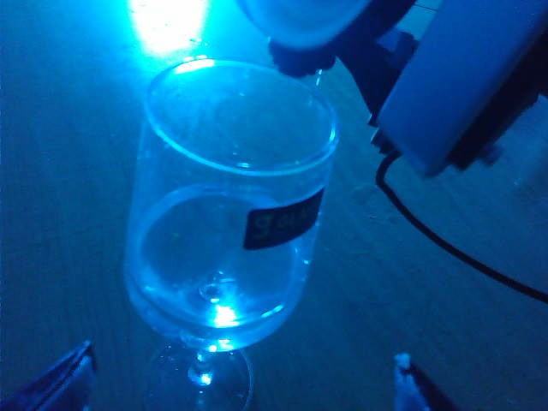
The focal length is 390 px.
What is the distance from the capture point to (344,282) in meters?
0.35

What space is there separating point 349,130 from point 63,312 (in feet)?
1.26

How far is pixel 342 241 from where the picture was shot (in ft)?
1.24

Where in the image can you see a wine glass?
(227, 215)

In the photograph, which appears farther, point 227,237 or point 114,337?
point 114,337

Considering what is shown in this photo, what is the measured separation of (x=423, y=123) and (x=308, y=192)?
0.04m

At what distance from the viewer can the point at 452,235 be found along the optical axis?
1.359 feet

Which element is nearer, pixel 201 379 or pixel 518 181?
pixel 201 379

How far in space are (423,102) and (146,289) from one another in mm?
110

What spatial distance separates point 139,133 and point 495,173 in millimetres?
445

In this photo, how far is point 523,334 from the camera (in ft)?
1.13

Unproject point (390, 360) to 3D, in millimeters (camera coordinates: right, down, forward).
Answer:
(85, 120, 305)

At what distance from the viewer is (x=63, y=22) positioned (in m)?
0.57

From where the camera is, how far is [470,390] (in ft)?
0.98

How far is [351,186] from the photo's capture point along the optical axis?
0.44 metres

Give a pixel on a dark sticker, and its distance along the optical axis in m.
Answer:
(282, 222), 0.109 m

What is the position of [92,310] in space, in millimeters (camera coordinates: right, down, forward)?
(-140, 77, 290)

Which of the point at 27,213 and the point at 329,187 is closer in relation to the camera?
the point at 27,213

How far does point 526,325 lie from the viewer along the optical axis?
35.1 cm
